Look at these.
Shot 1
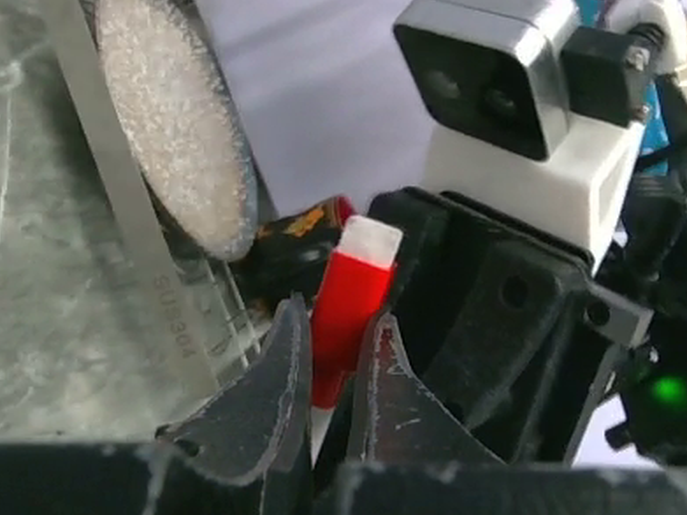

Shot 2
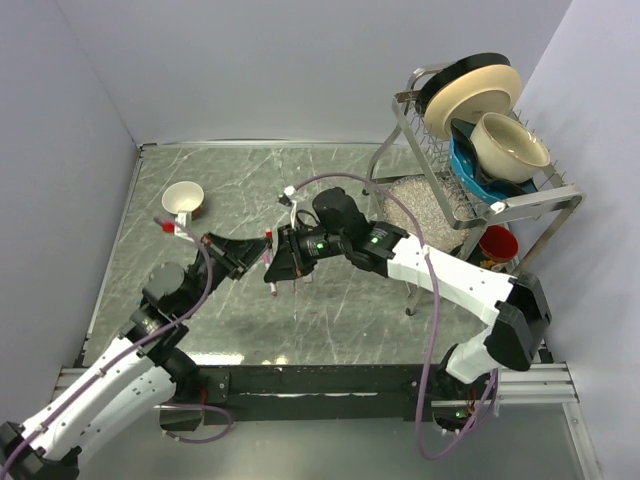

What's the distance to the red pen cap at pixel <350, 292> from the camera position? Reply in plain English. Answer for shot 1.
It's roughly 13cm from the lens.
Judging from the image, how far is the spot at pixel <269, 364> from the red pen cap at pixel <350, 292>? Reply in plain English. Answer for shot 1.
Somewhere around 3cm.
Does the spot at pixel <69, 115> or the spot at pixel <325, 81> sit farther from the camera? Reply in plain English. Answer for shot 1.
The more distant is the spot at pixel <325, 81>.
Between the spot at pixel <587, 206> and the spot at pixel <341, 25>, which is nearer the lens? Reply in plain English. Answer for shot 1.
The spot at pixel <587, 206> is nearer the lens.
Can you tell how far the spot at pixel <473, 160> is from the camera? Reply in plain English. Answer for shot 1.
The spot at pixel <473, 160> sits about 21cm away.
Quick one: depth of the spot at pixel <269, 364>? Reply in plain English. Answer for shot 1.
The spot at pixel <269, 364> sits about 11cm away.
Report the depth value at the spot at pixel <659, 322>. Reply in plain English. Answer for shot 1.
Estimated at 26cm.
